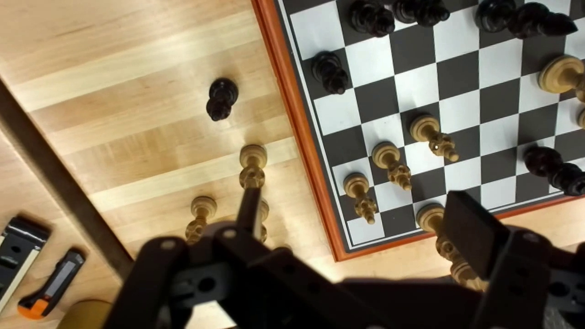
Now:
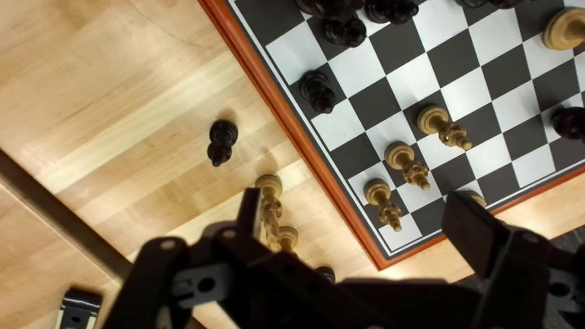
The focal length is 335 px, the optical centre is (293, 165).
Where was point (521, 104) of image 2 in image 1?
[503, 134]
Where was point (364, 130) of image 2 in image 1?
[360, 123]
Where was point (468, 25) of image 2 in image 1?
[479, 47]
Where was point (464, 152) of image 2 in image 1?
[443, 166]
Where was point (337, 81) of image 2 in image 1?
[349, 68]
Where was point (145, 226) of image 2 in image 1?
[116, 168]
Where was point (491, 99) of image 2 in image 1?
[480, 123]
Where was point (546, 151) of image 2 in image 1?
[512, 182]
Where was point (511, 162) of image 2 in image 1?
[480, 185]
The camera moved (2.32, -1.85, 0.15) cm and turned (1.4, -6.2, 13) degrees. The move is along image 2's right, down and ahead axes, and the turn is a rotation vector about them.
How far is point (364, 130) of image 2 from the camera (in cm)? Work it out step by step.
In image 1: (360, 123)
Lens distortion: small
Without the rotation = (360, 123) rotated by (-1.4, 6.2, -13) degrees = (387, 112)
Parallax in x = 387 - 364 = 23 px
Pixels from centre = 387 - 293 = 94 px
Depth = (focal length * move right - pixels from centre * move ahead) / parallax = (335 * 2.32 - 94 * 0.15) / 23 = (777.2 - 14.1) / 23 = 763.1 / 23 = 33.2 cm
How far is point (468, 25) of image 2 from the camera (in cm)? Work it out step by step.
In image 1: (479, 47)
Lens distortion: small
Without the rotation = (479, 47) rotated by (-1.4, 6.2, -13) degrees = (494, 4)
Parallax in x = 494 - 468 = 26 px
Pixels from centre = 494 - 293 = 201 px
Depth = (focal length * move right - pixels from centre * move ahead) / parallax = (335 * 2.32 - 201 * 0.15) / 26 = (777.2 - 30.15) / 26 = 747.05 / 26 = 28.7 cm
